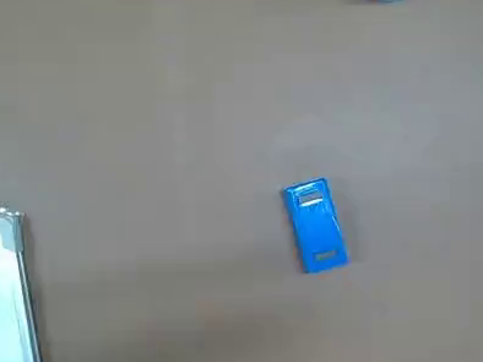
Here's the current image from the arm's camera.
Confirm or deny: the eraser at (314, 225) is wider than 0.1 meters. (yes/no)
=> No.
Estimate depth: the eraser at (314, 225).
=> The depth is 56.8 centimeters.
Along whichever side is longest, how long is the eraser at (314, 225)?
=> I'd guess 10.9 centimeters.
